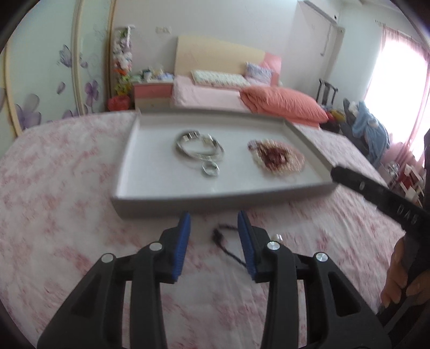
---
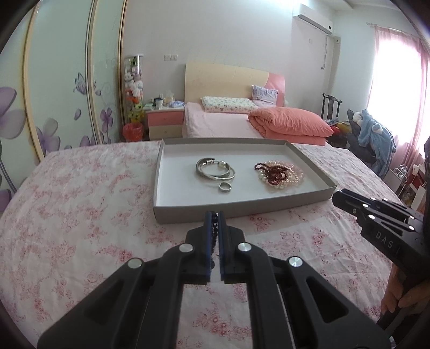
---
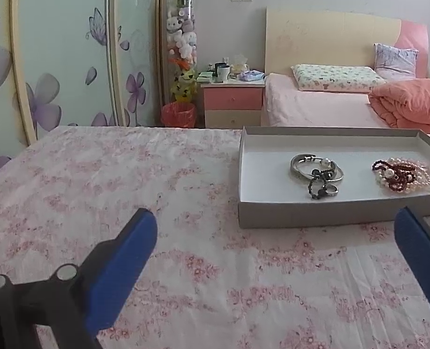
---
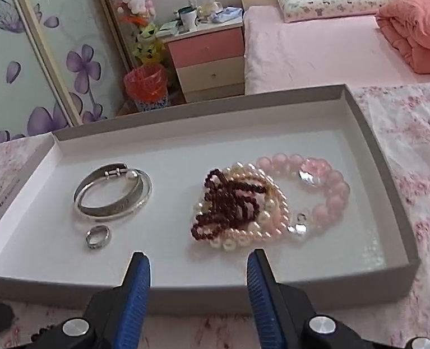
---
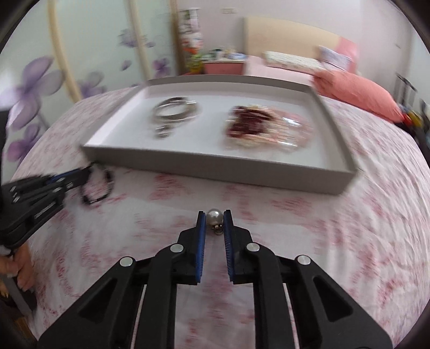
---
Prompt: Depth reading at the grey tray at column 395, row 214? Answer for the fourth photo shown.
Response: 7.3 in

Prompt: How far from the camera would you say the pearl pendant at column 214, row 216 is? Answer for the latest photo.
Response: 4.7 in

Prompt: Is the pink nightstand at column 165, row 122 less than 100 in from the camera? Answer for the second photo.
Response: yes

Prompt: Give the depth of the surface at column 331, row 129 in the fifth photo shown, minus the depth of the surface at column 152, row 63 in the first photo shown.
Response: -57.0 in

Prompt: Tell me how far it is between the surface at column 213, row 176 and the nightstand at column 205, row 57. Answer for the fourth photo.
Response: 70.0 in

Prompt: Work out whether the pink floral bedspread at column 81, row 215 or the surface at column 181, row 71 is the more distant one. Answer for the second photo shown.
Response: the surface at column 181, row 71

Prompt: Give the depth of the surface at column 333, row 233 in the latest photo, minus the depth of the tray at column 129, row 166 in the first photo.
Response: -3.5 in

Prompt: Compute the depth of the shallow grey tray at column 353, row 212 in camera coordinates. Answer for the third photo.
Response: 10.9 in

